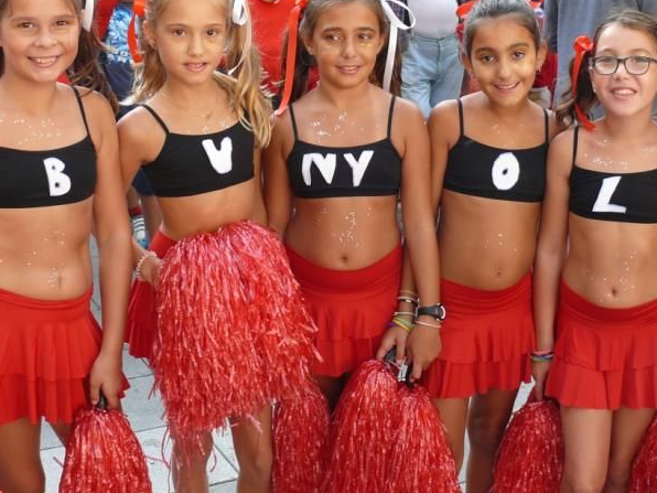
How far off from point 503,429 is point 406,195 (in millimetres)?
710

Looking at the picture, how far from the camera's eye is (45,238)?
86.3 inches

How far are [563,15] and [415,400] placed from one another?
2.00 metres

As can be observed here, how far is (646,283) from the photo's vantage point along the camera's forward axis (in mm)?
2311

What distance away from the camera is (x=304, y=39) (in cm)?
249

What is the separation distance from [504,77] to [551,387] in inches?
30.1

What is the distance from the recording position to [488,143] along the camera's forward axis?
2.40 m

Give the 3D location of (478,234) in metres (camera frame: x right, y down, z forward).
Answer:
(0.37, -0.03, 2.43)

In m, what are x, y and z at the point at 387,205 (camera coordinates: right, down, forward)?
(0.15, -0.10, 2.44)

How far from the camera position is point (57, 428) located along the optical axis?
236 cm

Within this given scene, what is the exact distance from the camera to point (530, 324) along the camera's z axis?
2.47m

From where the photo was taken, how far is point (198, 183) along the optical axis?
7.68ft

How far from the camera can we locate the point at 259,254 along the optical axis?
2.29m

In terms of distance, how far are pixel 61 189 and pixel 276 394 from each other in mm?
673

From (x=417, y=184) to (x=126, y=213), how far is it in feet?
2.28

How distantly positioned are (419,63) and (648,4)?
236 centimetres

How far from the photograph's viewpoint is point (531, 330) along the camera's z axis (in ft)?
8.10

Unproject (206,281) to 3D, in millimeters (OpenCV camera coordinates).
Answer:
(-273, 80, 2248)
